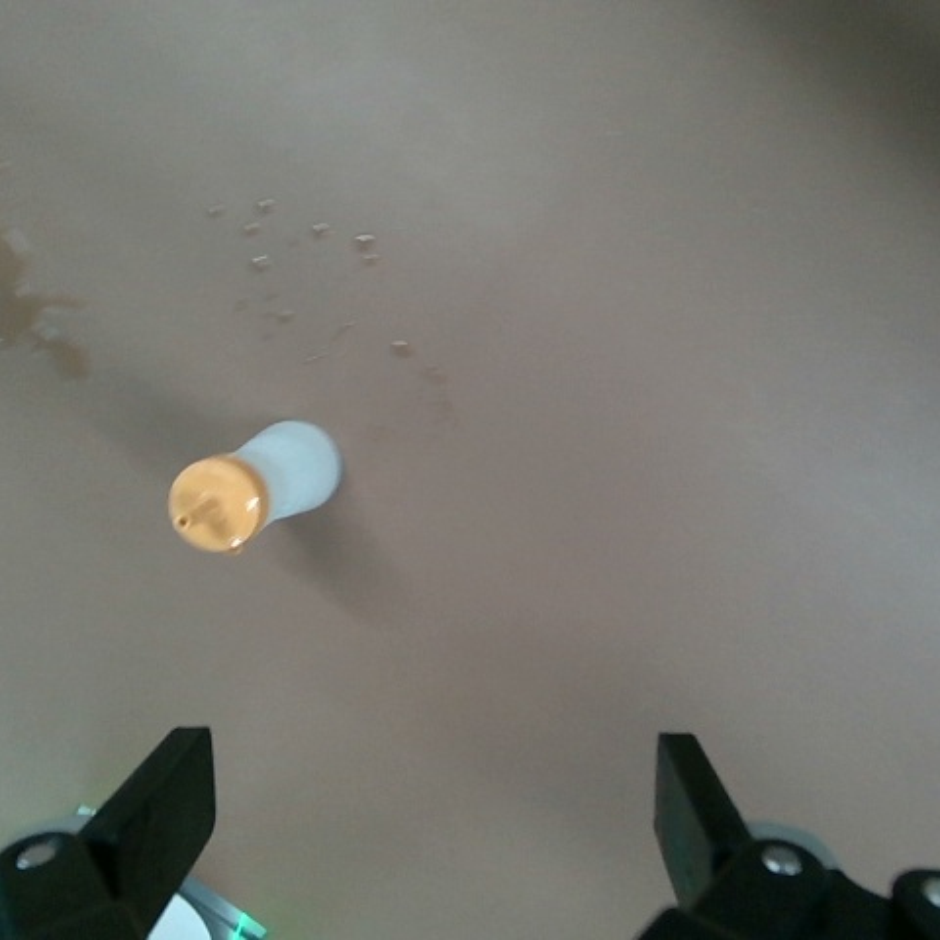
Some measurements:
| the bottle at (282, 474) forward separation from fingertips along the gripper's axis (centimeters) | 33.0 |
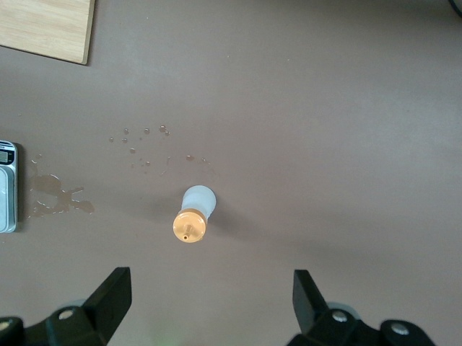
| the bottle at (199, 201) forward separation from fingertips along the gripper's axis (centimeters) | 35.4 |
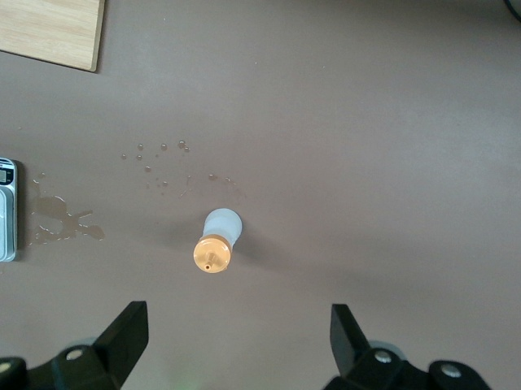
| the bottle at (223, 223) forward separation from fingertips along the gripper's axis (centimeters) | 36.4 |
